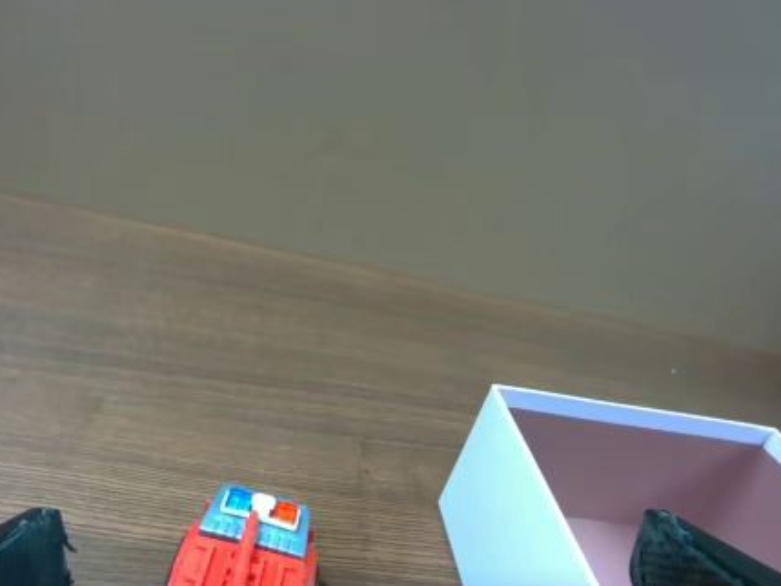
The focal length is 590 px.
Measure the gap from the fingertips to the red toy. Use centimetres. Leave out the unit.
12.0

